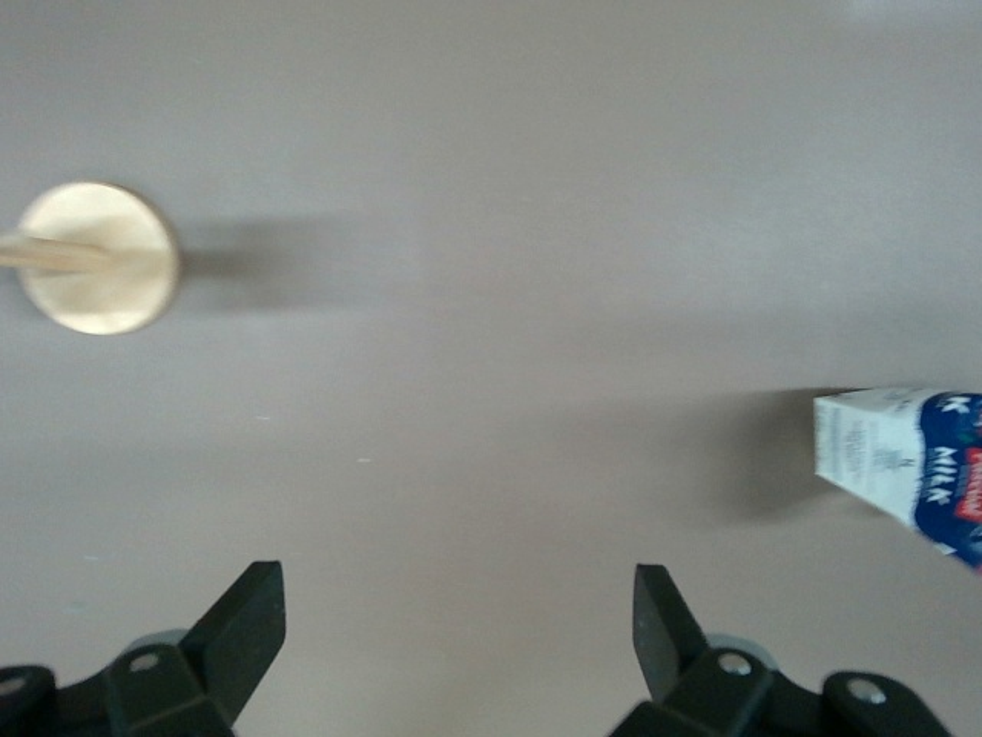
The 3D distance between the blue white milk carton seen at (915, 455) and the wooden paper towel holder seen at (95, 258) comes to 64.4 cm.
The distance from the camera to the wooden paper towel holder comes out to 48.1 cm.
